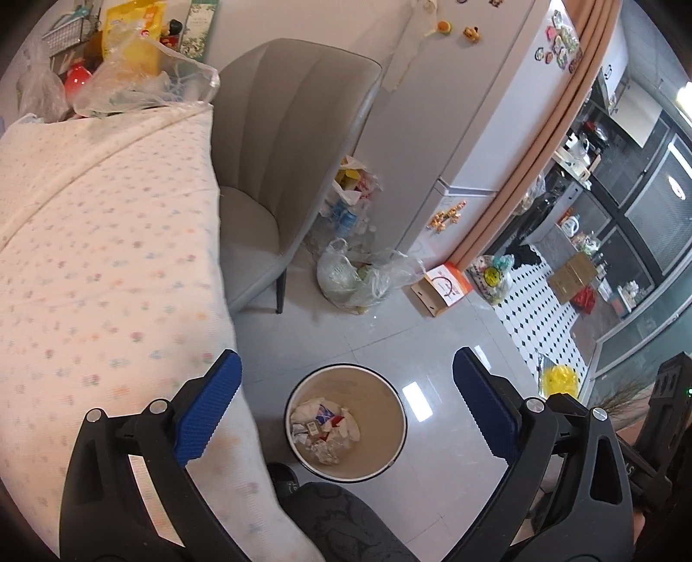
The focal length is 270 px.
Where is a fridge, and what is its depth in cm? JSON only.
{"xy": [445, 139], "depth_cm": 76.2}
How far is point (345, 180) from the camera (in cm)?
109.5
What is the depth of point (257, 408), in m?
0.752
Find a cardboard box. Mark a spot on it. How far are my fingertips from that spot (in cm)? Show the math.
Where the fingertips would meet: at (345, 346), depth ≈ 13.1 cm
Cardboard box: at (443, 285), depth ≈ 122.4 cm
Ahead = object depth − fingertip depth = 122.4 − 13.1 = 109.3 cm
Right of the fingertips ≈ 47.2 cm
Down from the fingertips ≈ 0.9 cm
Total distance = √(ahead² + right² + down²) = √(109.3² + 47.2² + 0.9²) = 119.1 cm
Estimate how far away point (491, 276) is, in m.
1.414
